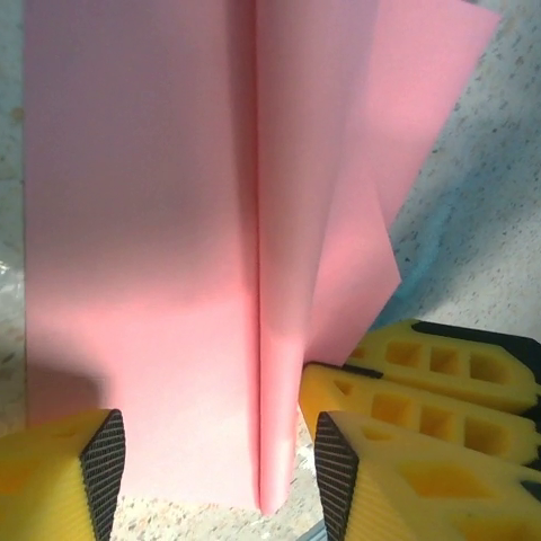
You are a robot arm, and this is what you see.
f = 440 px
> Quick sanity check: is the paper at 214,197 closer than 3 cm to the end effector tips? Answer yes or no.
No.
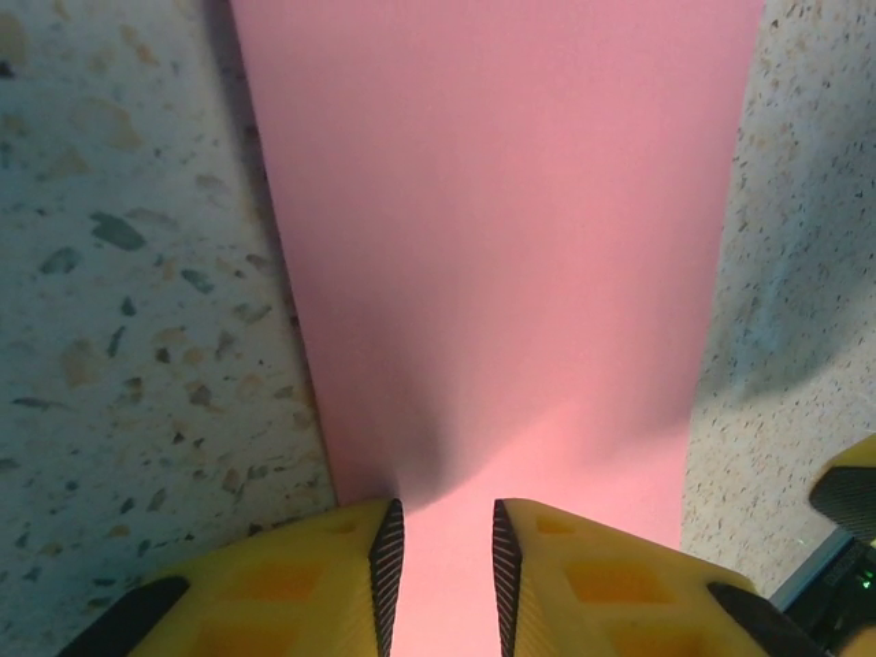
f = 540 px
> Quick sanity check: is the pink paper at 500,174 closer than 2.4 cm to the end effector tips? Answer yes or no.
No.
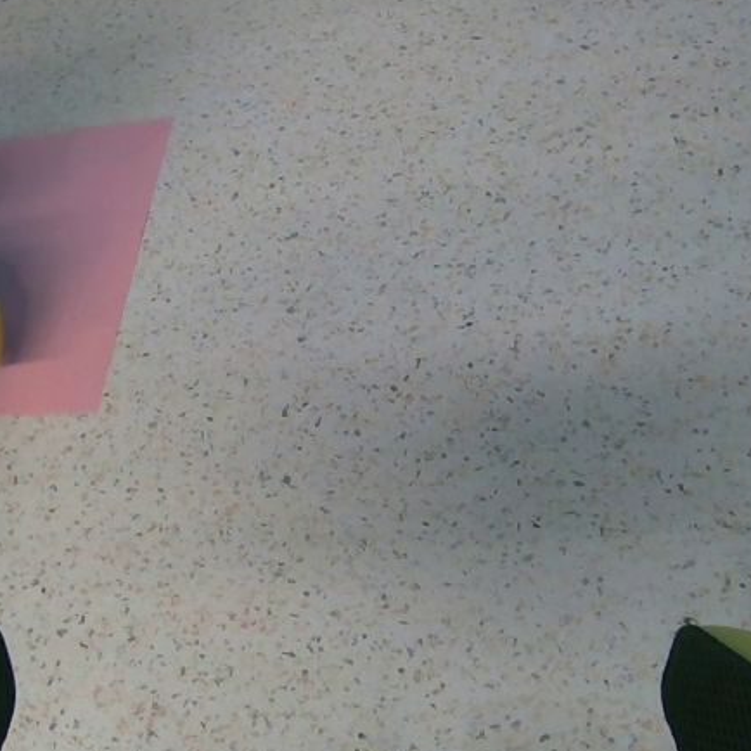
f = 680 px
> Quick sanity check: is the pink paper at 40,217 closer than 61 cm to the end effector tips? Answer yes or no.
Yes.
